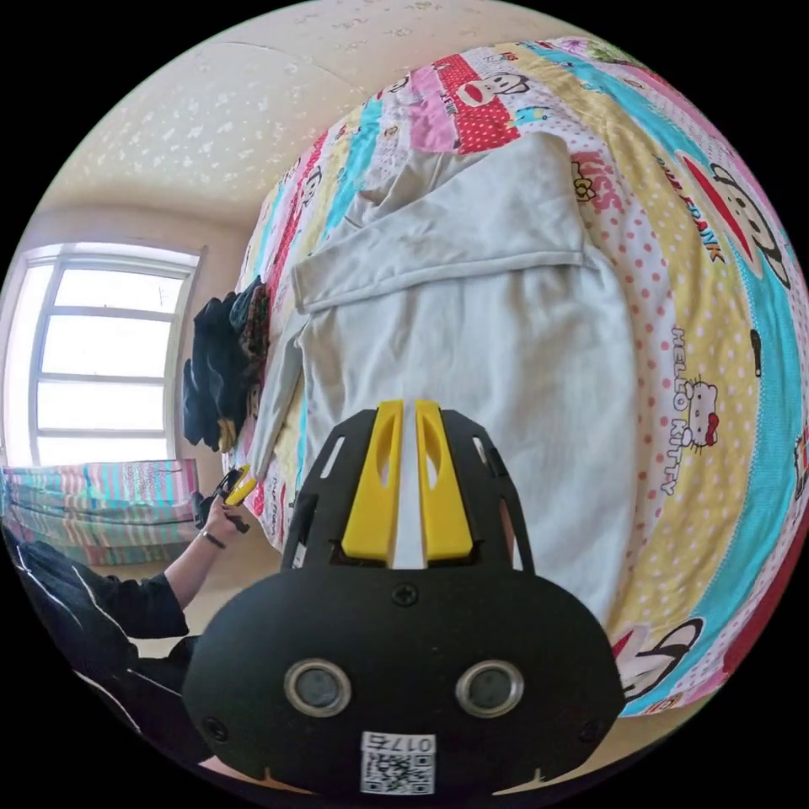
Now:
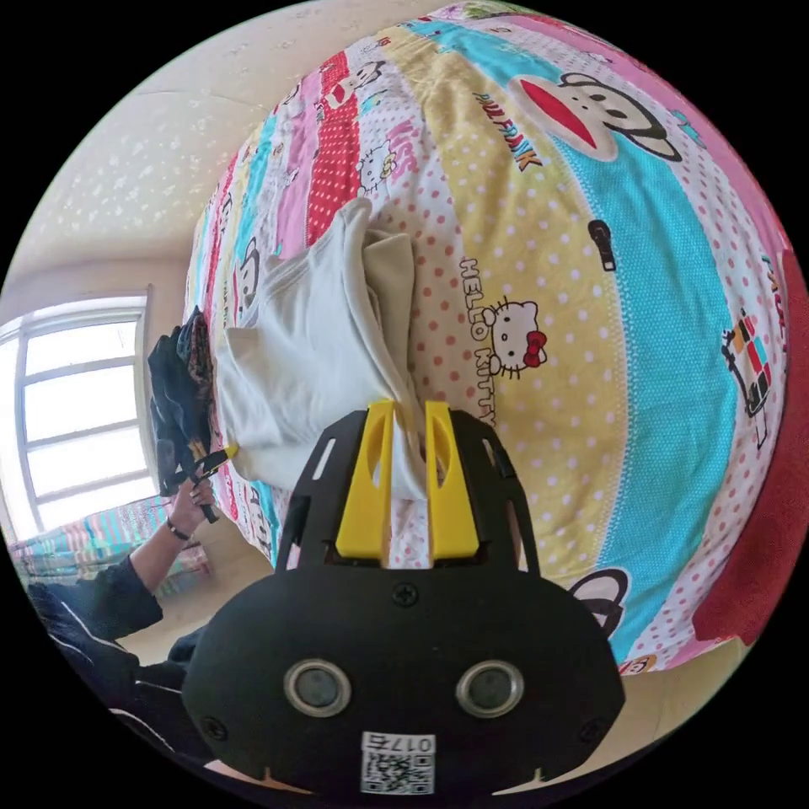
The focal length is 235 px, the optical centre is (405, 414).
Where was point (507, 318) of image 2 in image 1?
[699, 396]
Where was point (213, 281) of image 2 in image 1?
[285, 253]
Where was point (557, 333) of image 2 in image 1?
[724, 419]
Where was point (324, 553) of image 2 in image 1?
on the gripper
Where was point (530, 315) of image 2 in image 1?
[712, 398]
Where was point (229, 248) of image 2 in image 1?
[317, 219]
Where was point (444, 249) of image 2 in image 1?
[656, 308]
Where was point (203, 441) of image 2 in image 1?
[236, 420]
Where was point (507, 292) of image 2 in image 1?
[701, 372]
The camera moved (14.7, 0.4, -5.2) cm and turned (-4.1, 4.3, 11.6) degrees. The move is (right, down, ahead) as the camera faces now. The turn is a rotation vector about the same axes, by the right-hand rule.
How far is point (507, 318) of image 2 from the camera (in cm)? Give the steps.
In image 1: (699, 396)
Lens distortion: too large to triangulate
Estimated depth ≈ 16.2 cm
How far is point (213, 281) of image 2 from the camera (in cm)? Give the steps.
In image 1: (285, 253)
Lens distortion: too large to triangulate
Estimated depth ≈ 55.4 cm
